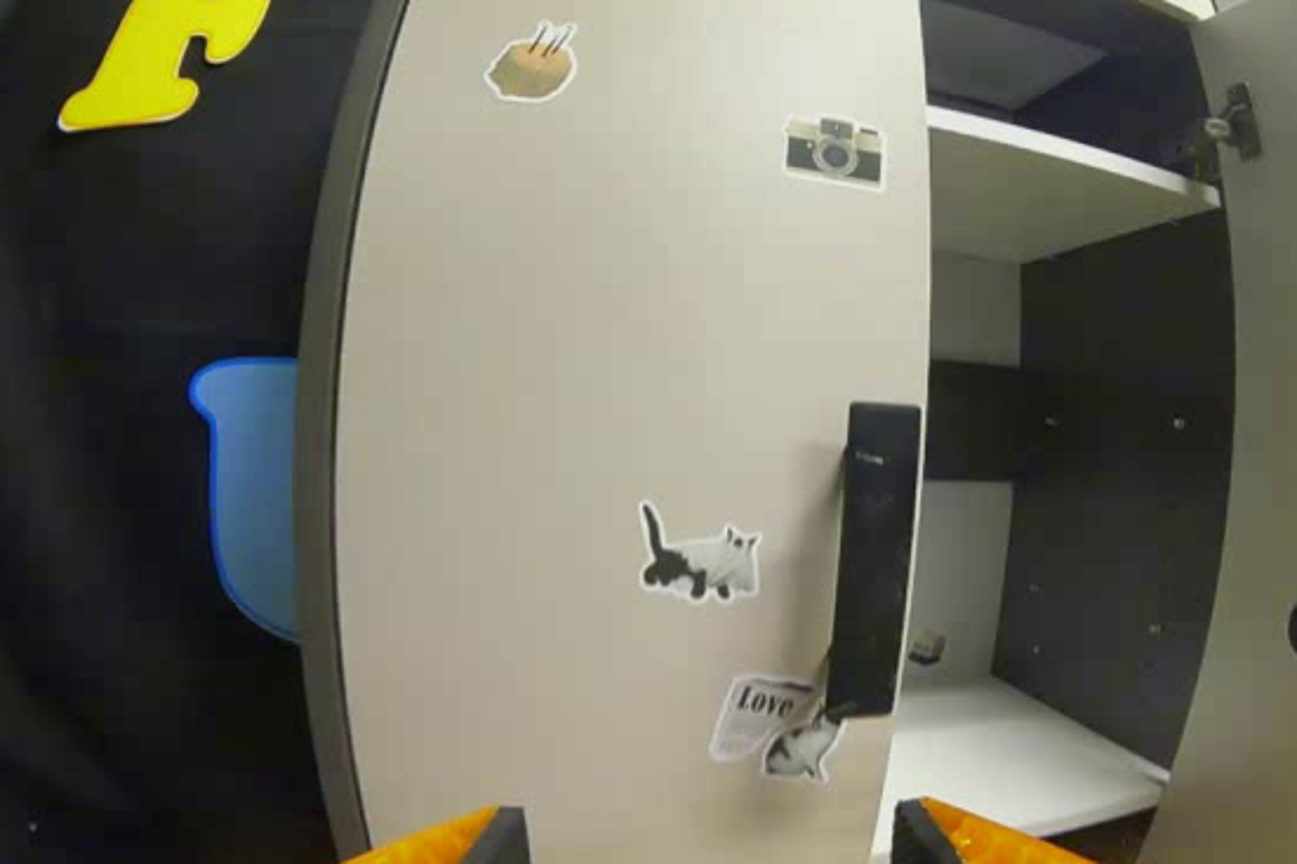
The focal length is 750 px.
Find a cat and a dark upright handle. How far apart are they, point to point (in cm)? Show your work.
Cat: at (700, 554), depth ≈ 30.9 cm
Dark upright handle: at (874, 561), depth ≈ 28.7 cm
Difference in the image plane ≈ 6.8 cm
Depth difference = 30.9 − 28.7 = 2.2 cm
Total distance = √(difference in the image plane² + depth difference²) = √(6.8² + 2.2²) = 7.1 cm
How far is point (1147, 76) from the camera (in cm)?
42.5
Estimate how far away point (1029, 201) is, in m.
0.461
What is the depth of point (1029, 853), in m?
0.112
